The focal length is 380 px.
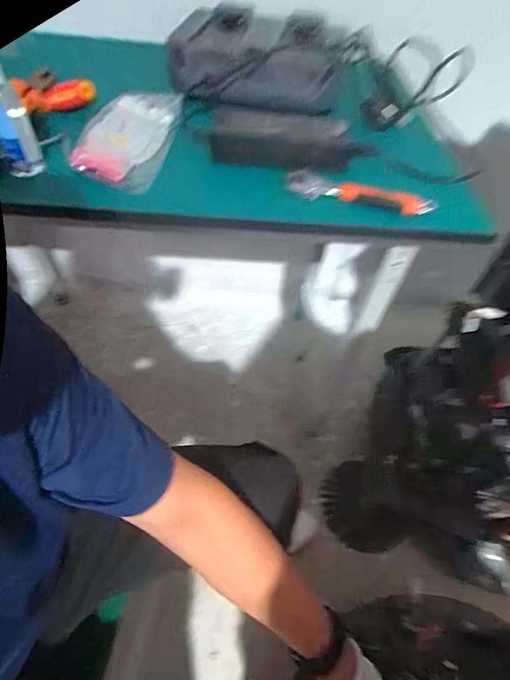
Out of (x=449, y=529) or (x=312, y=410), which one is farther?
(x=312, y=410)

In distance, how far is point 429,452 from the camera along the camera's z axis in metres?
0.906

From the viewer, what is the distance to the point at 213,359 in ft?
3.980

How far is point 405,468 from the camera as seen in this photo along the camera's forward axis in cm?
91.9

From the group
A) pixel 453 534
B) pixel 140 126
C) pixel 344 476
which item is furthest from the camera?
pixel 344 476

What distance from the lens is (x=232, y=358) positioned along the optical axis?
121.8 cm

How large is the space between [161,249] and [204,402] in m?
0.489

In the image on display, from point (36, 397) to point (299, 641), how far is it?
0.376 m

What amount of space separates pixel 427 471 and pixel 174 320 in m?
0.899

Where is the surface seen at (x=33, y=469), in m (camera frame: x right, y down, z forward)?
(-0.167, 0.098, 0.288)

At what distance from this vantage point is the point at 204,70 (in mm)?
613

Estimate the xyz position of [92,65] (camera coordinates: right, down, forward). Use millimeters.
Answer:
(-331, -560, 776)

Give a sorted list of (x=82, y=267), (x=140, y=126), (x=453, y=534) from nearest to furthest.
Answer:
(x=140, y=126) → (x=453, y=534) → (x=82, y=267)

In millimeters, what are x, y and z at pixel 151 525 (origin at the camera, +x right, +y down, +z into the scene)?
(-97, 174, 359)

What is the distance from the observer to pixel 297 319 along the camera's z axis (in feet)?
4.290

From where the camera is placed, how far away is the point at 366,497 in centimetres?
94.6

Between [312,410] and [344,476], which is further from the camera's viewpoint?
[312,410]

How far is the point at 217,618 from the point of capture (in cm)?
79.6

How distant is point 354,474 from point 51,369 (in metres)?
0.868

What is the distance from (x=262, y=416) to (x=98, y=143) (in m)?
0.811

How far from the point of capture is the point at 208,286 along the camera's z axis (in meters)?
1.332

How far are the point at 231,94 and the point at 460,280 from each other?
3.287ft

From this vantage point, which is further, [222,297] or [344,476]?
[222,297]
